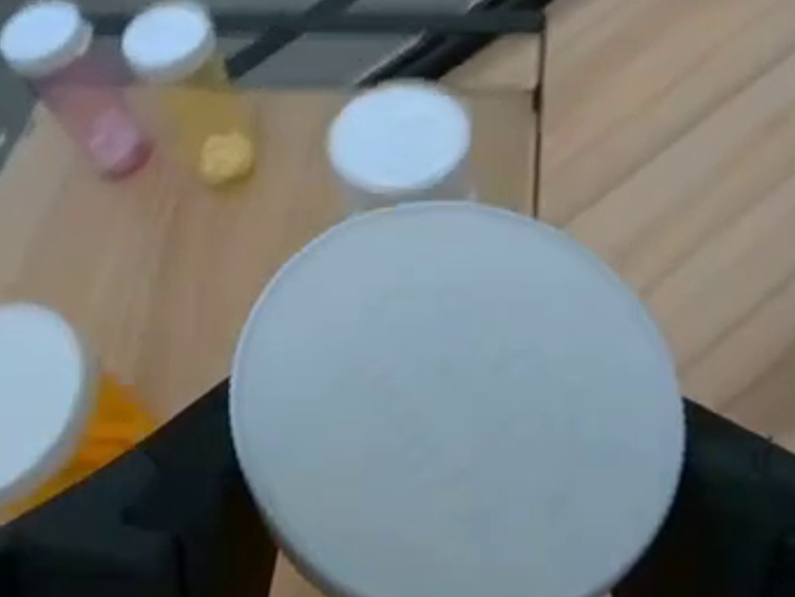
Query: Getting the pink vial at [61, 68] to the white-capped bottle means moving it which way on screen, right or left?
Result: right
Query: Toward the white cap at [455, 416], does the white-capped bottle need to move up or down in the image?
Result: down
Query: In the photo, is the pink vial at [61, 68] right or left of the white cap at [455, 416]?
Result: left
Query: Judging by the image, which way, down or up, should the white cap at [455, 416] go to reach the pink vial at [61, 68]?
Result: up
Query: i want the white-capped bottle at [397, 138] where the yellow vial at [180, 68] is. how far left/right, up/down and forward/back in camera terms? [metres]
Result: left 0.061; up 0.027; forward 0.041
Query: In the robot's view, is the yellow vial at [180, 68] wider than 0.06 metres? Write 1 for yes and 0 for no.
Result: 0
